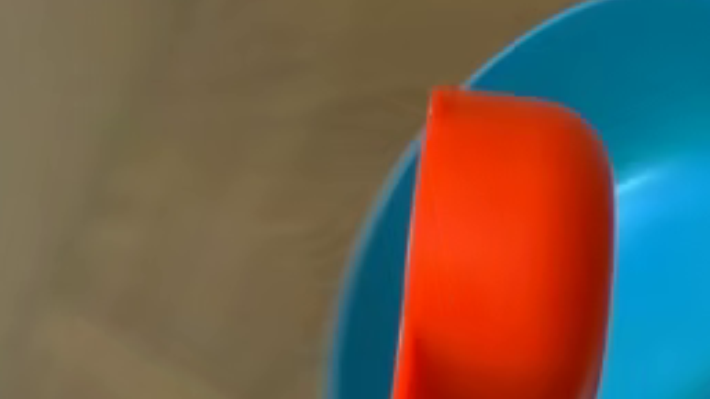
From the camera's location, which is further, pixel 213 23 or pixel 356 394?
pixel 213 23

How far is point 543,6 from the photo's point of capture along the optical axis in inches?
18.27

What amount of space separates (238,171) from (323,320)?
21.6 cm

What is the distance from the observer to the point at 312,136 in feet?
1.992

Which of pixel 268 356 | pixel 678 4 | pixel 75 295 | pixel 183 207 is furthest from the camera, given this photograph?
pixel 75 295

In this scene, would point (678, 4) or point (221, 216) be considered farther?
point (221, 216)

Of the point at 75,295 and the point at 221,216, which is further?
the point at 75,295

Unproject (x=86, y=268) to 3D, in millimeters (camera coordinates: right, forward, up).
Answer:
(-253, 866, -67)

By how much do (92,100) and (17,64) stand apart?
76 millimetres

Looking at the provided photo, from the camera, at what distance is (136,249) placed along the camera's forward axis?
0.778 m

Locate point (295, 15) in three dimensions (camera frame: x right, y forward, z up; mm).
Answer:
(-45, 730, 145)

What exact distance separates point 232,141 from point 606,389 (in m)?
0.493

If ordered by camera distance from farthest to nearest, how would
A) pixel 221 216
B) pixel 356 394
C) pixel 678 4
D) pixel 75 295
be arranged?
pixel 75 295 → pixel 221 216 → pixel 356 394 → pixel 678 4

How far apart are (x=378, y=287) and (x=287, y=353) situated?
8.98 inches

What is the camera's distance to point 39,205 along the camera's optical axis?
91.5cm

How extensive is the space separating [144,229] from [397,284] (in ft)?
1.752

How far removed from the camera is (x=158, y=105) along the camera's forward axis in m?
0.913

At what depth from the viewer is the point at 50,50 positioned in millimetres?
901

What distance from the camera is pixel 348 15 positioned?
652mm

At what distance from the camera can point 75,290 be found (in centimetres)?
85.8

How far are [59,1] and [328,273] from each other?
0.524 m

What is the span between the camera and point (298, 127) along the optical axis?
630 mm

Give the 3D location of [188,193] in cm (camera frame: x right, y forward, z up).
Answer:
(-13.4, 74.1, 0.3)
